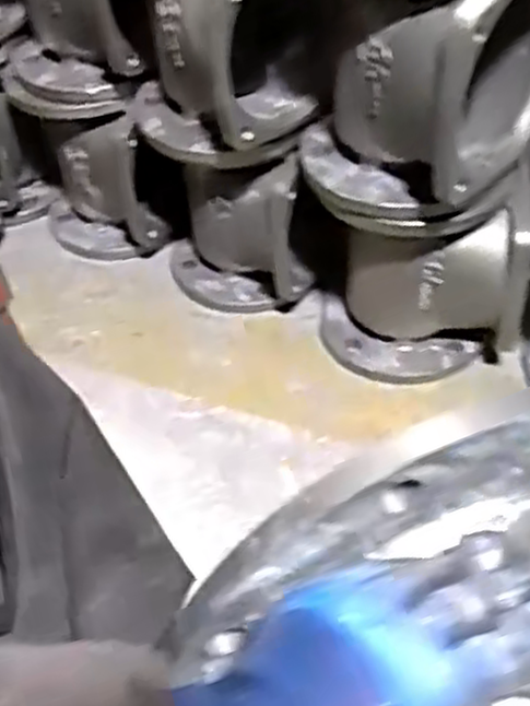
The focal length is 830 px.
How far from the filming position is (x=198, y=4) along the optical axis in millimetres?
663

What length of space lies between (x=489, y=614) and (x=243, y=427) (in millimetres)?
512

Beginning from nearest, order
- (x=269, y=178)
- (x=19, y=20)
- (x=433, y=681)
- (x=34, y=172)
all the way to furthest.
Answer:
(x=433, y=681)
(x=269, y=178)
(x=19, y=20)
(x=34, y=172)

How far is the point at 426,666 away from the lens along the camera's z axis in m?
0.290

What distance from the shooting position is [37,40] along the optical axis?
2.987 ft

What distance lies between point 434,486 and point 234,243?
0.548 metres

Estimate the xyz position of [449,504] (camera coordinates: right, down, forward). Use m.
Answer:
(0.087, 0.071, 0.383)

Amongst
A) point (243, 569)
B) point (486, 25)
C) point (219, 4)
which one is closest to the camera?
point (243, 569)

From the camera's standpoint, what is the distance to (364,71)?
64.2cm

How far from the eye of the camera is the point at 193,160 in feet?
2.547

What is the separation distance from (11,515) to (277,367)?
0.486m

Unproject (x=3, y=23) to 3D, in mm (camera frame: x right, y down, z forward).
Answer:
(-276, -347, 921)

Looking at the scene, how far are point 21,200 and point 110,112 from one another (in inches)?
9.47

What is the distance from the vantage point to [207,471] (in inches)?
30.67

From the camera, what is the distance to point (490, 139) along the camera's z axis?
2.248 ft

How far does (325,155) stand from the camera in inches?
29.26

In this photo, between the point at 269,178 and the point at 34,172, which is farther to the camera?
the point at 34,172

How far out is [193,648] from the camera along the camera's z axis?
374 millimetres

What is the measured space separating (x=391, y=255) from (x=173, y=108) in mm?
256

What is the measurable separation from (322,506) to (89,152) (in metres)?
0.670

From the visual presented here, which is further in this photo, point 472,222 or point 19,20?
point 19,20

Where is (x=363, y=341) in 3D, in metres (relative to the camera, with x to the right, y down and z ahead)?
(0.102, -0.011, 0.858)

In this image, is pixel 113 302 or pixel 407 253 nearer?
pixel 407 253
